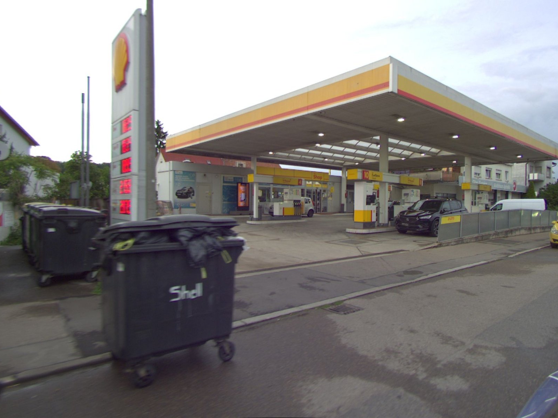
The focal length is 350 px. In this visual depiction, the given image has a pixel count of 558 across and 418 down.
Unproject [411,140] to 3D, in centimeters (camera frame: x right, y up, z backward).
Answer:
(764, 378, -1983)

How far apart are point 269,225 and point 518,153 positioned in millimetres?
19993

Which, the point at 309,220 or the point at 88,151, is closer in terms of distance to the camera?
the point at 88,151

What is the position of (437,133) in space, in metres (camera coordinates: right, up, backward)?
(8.42, 3.86, -18.30)

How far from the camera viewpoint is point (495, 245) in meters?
13.7

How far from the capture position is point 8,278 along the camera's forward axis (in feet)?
21.1

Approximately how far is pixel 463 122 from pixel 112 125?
14792mm

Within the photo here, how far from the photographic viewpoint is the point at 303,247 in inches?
467

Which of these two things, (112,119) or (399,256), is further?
(399,256)

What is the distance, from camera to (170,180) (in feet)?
76.9

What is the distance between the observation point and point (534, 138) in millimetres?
20497

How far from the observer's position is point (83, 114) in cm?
925

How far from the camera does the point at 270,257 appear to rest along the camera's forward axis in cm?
973

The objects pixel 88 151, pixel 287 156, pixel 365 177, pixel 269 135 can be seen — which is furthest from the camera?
pixel 287 156

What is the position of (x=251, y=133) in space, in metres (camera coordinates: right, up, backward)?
(-1.50, 3.98, -18.94)

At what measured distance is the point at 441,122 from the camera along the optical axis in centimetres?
1570

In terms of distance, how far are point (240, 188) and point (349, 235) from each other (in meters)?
12.6

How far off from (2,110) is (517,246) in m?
45.6

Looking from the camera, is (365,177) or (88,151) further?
(365,177)

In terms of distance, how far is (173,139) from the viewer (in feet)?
76.6

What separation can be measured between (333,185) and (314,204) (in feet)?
8.99

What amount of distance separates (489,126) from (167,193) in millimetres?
19296

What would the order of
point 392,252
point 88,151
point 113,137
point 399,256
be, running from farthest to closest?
1. point 392,252
2. point 399,256
3. point 88,151
4. point 113,137
